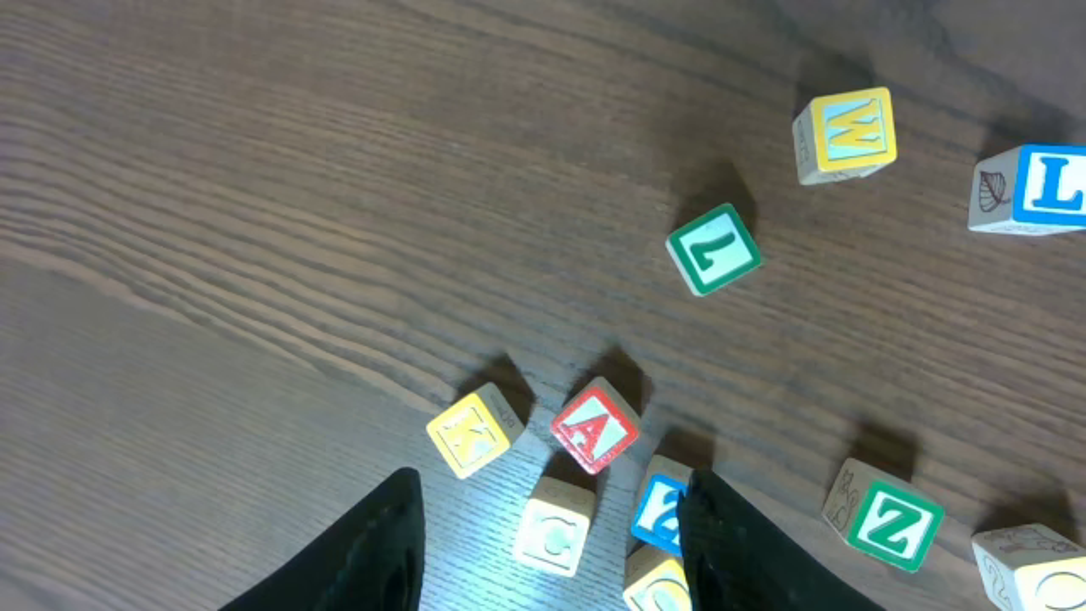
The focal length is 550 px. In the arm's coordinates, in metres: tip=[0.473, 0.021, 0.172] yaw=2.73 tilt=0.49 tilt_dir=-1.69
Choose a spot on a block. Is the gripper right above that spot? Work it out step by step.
Block: at (879, 515)
Where the gripper would land: (595, 386)
Offset right in the image: about 0.116 m
Offset up in the image: about -0.049 m
Image right, in the arm's axes = (cos(yaw), sin(yaw)) = (cos(2.73), sin(2.73)) = (-0.916, 0.400)
Image up, in the arm's axes = (-sin(yaw), cos(yaw)) = (-0.400, -0.916)
Move = offset right * image right + offset up * image up = 0.116 * (-0.916, 0.400) + (-0.049) * (-0.400, -0.916) = (-0.087, 0.091) m
New position = tip + move = (0.473, 0.021) + (-0.087, 0.091) = (0.386, 0.112) m
Distance to move = sqrt((-0.087)^2 + 0.091^2) = 0.126 m
Lined up (within 0.02 m)? 0.126 >= 0.02, so no
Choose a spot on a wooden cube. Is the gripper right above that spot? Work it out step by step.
Wooden cube: at (555, 520)
Where the gripper would land: (595, 386)
Offset right in the image: about -0.017 m
Offset up in the image: about -0.060 m
Image right, in the arm's axes = (cos(yaw), sin(yaw)) = (cos(2.73), sin(2.73)) = (-0.916, 0.400)
Image up, in the arm's axes = (-sin(yaw), cos(yaw)) = (-0.400, -0.916)
Move = offset right * image right + offset up * image up = -0.017 * (-0.916, 0.400) + (-0.060) * (-0.400, -0.916) = (0.040, 0.048) m
New position = tip + move = (0.473, 0.021) + (0.040, 0.048) = (0.513, 0.069) m
Distance to move = sqrt(0.040^2 + 0.048^2) = 0.062 m
Lined up (within 0.02 m)? 0.062 >= 0.02, so no
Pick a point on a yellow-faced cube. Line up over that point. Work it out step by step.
Yellow-faced cube: at (477, 426)
Where the gripper would land: (595, 386)
Offset right in the image: about -0.053 m
Offset up in the image: about -0.020 m
Image right, in the arm's axes = (cos(yaw), sin(yaw)) = (cos(2.73), sin(2.73)) = (-0.916, 0.400)
Image up, in the arm's axes = (-sin(yaw), cos(yaw)) = (-0.400, -0.916)
Move = offset right * image right + offset up * image up = -0.053 * (-0.916, 0.400) + (-0.020) * (-0.400, -0.916) = (0.057, -0.003) m
New position = tip + move = (0.473, 0.021) + (0.057, -0.003) = (0.530, 0.018) m
Distance to move = sqrt(0.057^2 + (-0.003)^2) = 0.057 m
Lined up before the move (within 0.02 m)? 0.057 >= 0.02, so no
